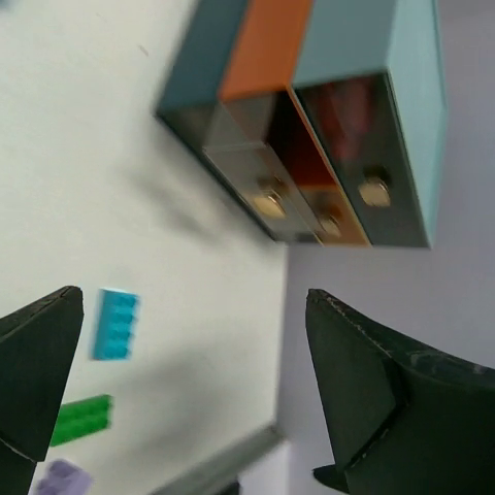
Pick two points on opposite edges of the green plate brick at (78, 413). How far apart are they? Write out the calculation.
Physical span ≈ 3.3 cm
Edges: (75, 402), (85, 436)
Span in the image = √((85 - 75)² + (436 - 402)²) = 35 px
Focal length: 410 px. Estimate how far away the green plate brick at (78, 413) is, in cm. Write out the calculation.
Depth = focal length · physical span / span in the image = 410 · 3.3 / 35 = 38.7 cm
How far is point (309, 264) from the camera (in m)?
0.759
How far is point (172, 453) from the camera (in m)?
0.482
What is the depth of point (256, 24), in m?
0.399
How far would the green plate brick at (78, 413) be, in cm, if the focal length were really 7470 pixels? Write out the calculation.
Depth = focal length · physical span / span in the image = 7470 · 3.3 / 35 = 704.3 cm
